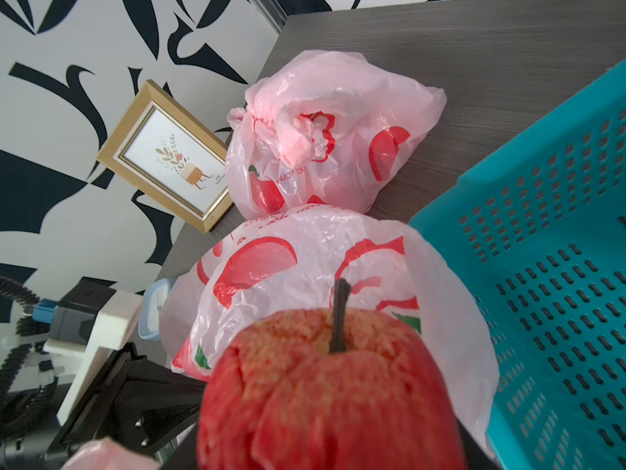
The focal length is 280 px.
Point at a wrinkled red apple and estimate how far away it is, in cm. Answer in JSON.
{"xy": [280, 393], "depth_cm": 6.2}
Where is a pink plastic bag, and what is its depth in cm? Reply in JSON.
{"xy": [335, 121], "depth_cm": 24.8}
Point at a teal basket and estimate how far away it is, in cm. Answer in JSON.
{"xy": [585, 231], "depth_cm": 22.2}
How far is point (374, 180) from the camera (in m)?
0.278
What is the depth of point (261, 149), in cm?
30.1
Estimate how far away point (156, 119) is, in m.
0.405
